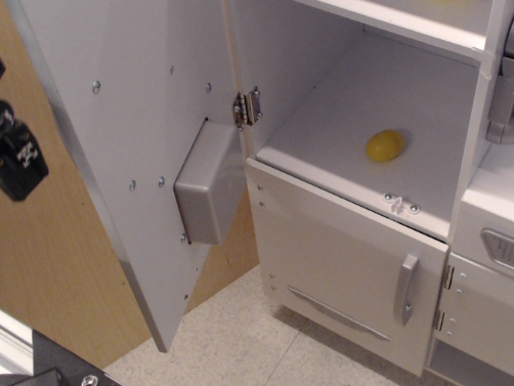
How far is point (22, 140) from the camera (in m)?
0.346
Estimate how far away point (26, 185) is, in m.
0.371
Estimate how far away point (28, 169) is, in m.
0.368
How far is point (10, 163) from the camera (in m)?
0.344
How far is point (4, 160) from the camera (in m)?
0.340
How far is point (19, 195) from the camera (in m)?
0.362
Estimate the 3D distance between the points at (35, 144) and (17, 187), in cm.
2.7
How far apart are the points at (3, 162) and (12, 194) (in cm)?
2.8
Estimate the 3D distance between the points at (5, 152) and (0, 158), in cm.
0.5
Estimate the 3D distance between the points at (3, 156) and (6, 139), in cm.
1.4
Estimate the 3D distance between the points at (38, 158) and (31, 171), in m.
0.014
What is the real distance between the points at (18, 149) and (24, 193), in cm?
4.6
